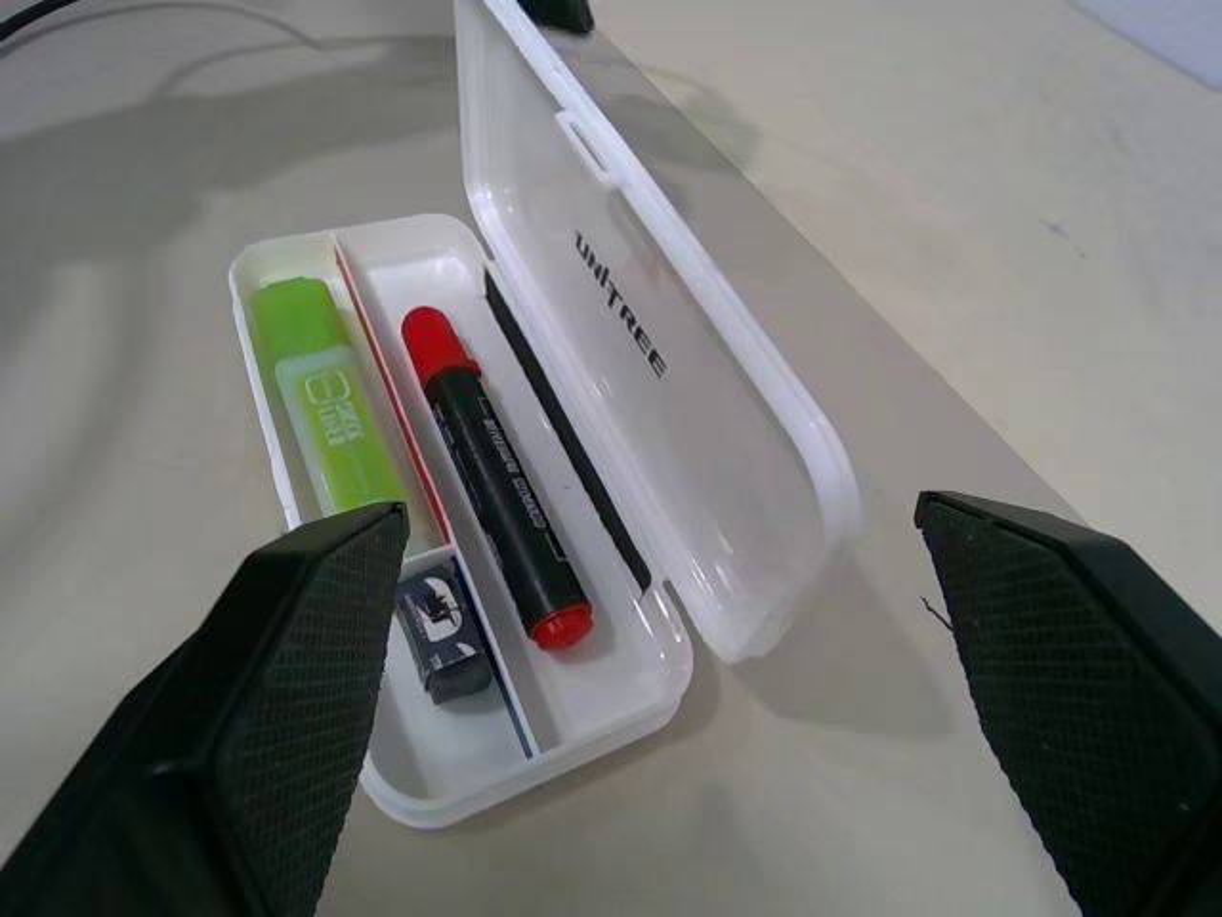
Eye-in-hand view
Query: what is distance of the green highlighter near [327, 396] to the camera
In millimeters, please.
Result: 222 mm
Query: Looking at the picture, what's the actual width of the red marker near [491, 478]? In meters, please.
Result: 0.017 m
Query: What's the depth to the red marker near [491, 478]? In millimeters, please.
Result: 212 mm
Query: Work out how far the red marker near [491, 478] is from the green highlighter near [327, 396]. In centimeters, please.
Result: 5.6 cm
